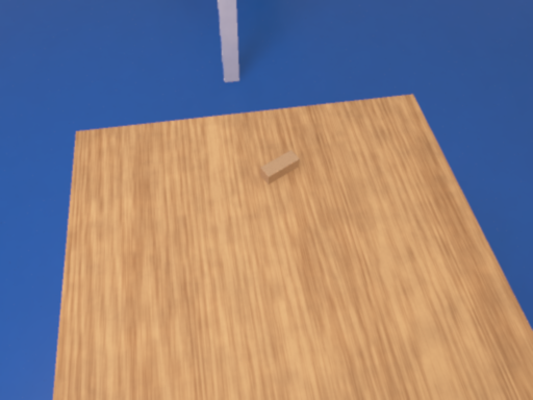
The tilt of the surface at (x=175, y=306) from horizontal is 0 degrees.
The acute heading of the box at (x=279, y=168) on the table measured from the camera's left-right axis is 36 degrees.
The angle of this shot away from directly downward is 32 degrees.
